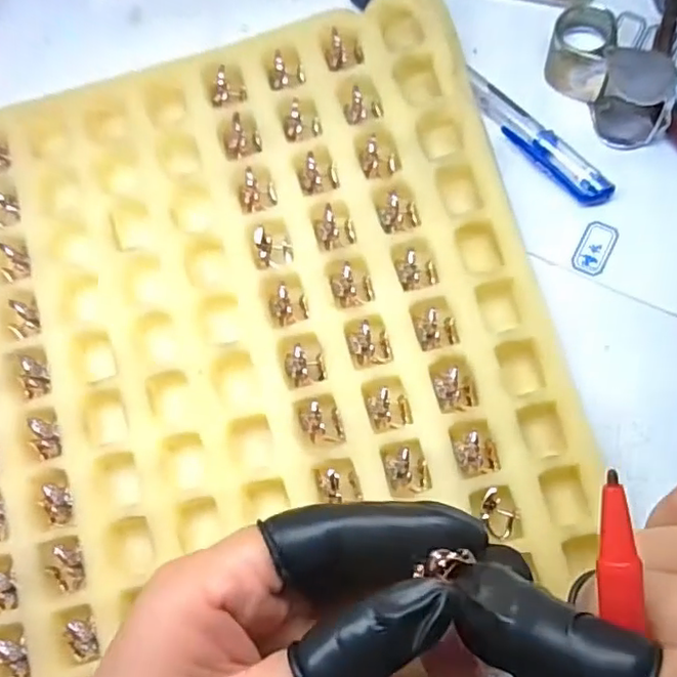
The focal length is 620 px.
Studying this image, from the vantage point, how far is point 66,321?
0.804 ft

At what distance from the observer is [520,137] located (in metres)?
0.267

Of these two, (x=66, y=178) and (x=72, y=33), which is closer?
(x=66, y=178)

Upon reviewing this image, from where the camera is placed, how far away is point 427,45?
0.268 metres

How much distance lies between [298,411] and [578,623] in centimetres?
12.8

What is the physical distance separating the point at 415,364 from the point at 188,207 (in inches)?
4.35

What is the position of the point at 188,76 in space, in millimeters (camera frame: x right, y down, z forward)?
(-61, -104, 275)

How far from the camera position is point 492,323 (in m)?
0.237

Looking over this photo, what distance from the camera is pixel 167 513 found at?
216 mm

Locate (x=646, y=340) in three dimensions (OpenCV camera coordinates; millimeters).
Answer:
(118, 2, 239)

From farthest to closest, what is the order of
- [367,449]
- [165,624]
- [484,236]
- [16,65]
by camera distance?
[16,65] → [484,236] → [367,449] → [165,624]

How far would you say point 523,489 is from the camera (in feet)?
0.691

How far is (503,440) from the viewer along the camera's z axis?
218 millimetres

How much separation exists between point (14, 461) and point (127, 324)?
6.6 cm

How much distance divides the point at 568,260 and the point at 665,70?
0.077m

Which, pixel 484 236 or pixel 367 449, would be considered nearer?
pixel 367 449

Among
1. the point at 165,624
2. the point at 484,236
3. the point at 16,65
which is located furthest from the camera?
the point at 16,65

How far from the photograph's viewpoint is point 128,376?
0.235 m

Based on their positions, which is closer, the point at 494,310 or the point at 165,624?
the point at 165,624

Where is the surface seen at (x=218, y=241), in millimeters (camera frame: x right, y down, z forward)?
(-47, -36, 253)

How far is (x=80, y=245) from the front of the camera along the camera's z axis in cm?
25.5

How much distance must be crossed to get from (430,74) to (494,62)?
0.128 feet

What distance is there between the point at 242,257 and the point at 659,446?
174mm
